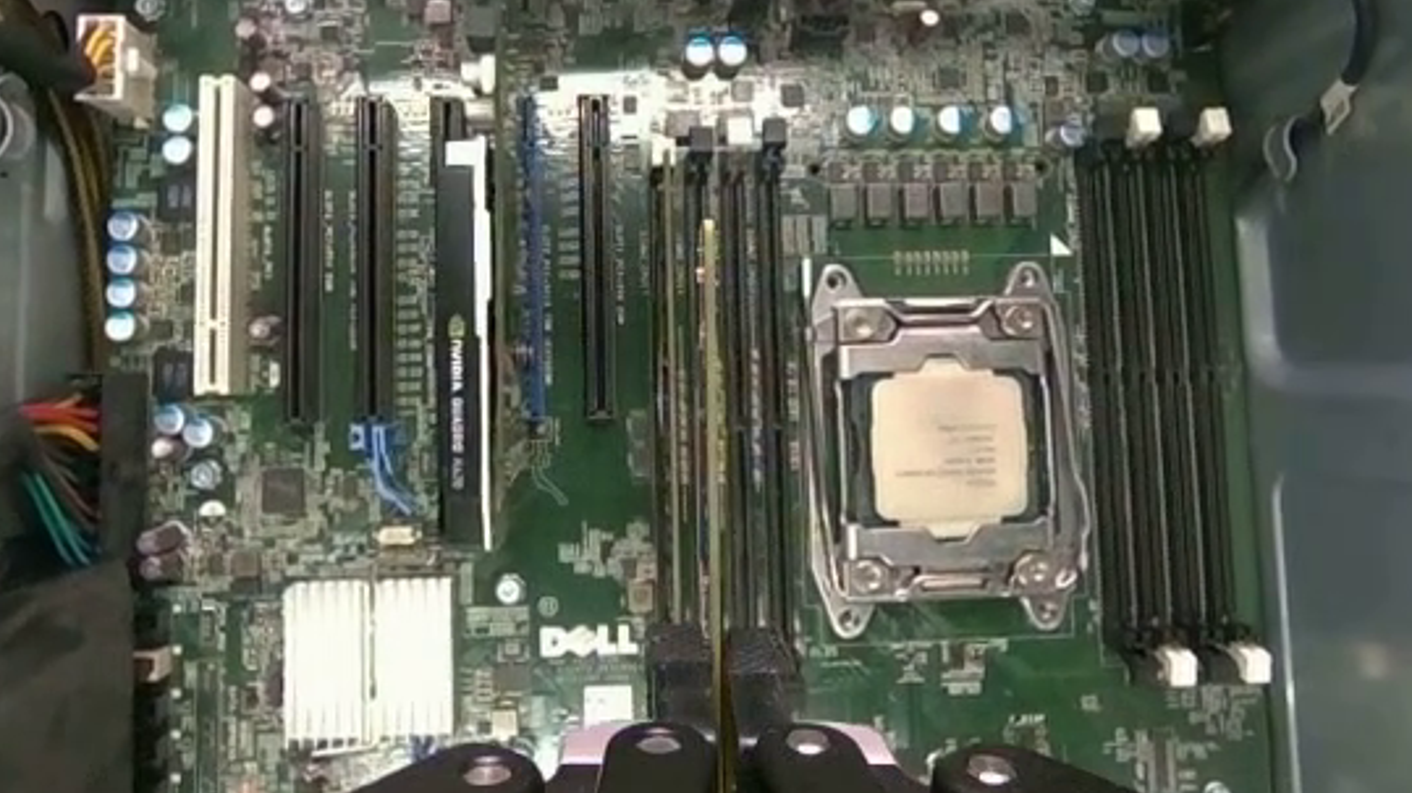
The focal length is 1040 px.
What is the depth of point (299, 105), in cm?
28.5
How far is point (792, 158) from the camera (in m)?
0.298
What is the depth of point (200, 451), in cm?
28.3
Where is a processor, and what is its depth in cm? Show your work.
Location: (941, 448)
Edges: (948, 359), (948, 535)
Span in the image = 535 − 359 = 176 px
True span ≈ 4.8 cm
Depth = focal length × true span ÷ span in the image = 1040 × 4.8 ÷ 176 = 28.4 cm
